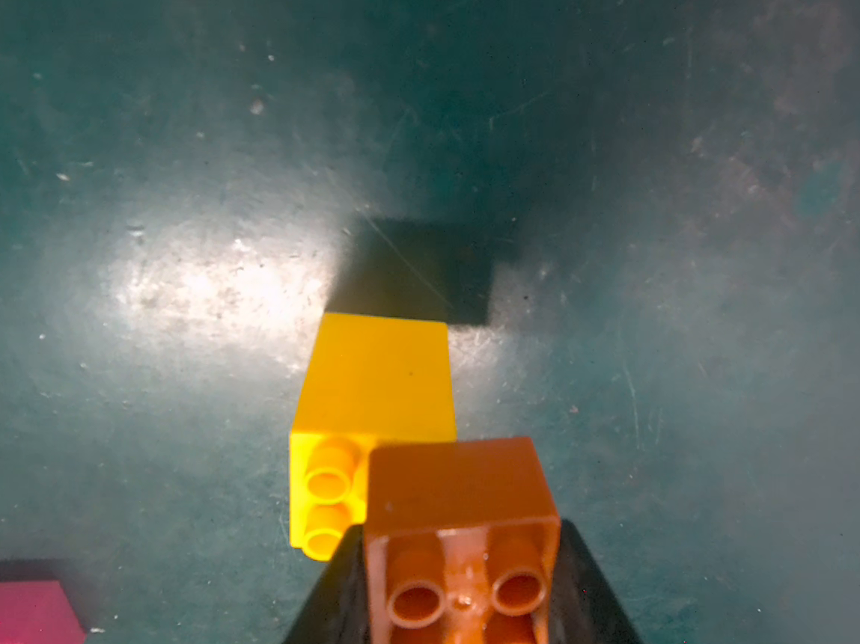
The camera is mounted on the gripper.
find the forward offset of the yellow brick @ (x=378, y=375) from the fingertips along the gripper's axis Answer: 2.7 centimetres.
What's the z-distance of the orange square brick @ (x=462, y=521) from the camera? Answer: 7.3 centimetres.
State the up/down offset of the orange square brick @ (x=462, y=521) from the gripper's pointing line in the end effector's frame. Answer: Up 2.5 centimetres.
camera view, up or down, to get the fingers pointed at the yellow brick @ (x=378, y=375) Answer: Up.
What lateral offset separates the yellow brick @ (x=378, y=375) from the gripper's fingertips? Answer: Left 1.5 centimetres.
